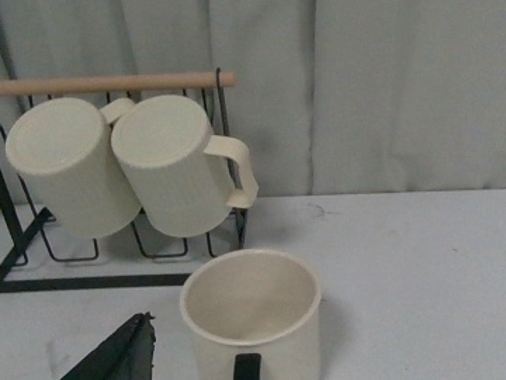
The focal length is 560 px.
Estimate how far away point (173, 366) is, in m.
0.427
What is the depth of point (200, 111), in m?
0.430
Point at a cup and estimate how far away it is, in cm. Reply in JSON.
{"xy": [249, 304], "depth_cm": 43.6}
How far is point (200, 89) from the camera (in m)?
0.494
